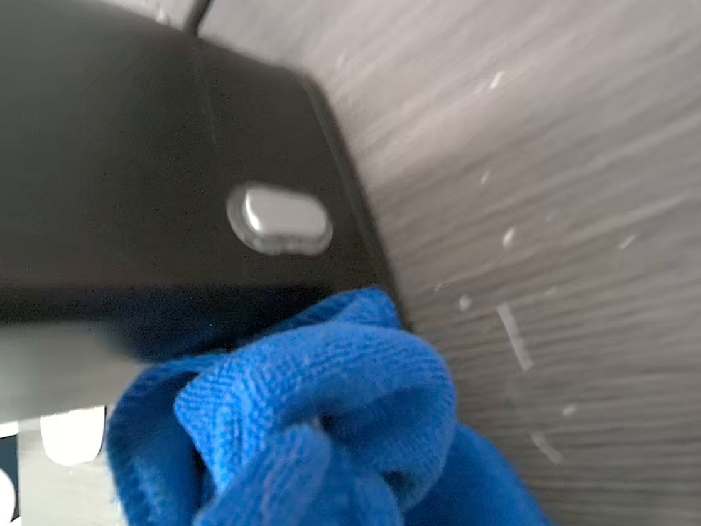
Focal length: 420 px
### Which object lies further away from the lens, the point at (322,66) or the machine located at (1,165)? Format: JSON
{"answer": "point at (322,66)"}

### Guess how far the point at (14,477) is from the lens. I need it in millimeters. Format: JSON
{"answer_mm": 621}

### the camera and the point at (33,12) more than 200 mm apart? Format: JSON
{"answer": false}

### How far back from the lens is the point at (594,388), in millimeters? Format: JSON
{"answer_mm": 105}

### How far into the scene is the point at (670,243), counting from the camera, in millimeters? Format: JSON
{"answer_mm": 96}

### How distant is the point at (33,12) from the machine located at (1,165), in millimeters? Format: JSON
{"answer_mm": 44}

